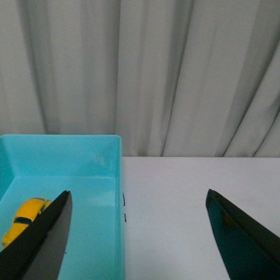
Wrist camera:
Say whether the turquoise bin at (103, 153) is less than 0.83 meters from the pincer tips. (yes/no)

yes

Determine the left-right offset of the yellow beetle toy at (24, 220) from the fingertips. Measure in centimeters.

left 14.6 centimeters

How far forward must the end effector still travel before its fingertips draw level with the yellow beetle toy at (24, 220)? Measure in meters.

0.171 meters

